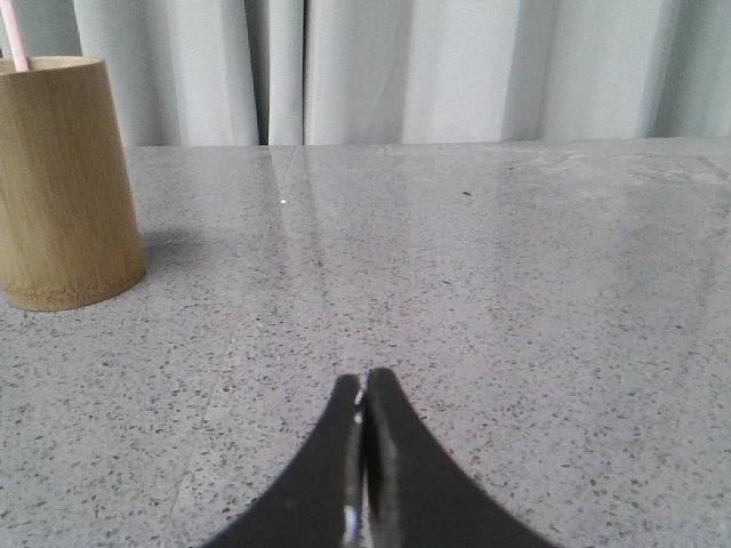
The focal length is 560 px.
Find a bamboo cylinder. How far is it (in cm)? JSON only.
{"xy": [67, 184], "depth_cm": 29.4}
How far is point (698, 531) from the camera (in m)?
0.186
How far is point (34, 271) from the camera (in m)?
0.305
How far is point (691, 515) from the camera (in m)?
0.192
